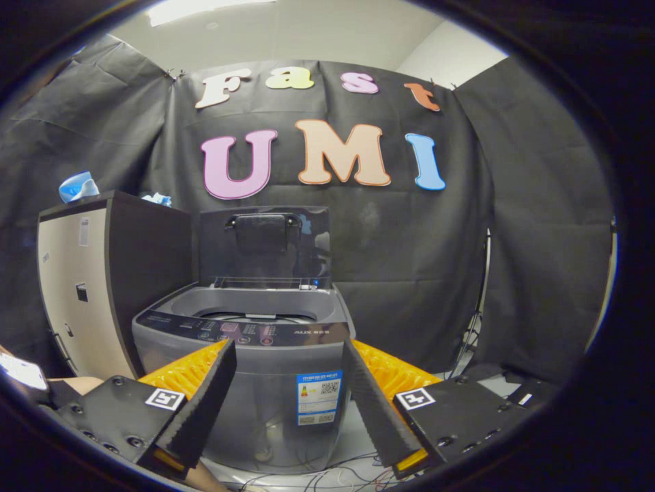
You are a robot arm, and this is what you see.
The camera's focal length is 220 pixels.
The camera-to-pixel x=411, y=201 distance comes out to 77.1 cm.
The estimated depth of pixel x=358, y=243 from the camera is 74.5 cm.
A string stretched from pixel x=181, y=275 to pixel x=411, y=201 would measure 78.1 cm.
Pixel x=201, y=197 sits 70.9 cm from the camera.
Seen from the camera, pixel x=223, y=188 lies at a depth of 71.0 cm.
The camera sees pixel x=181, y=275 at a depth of 45.7 cm.
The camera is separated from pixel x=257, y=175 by 70.9 cm.
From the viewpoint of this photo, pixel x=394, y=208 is 76.1 cm away.
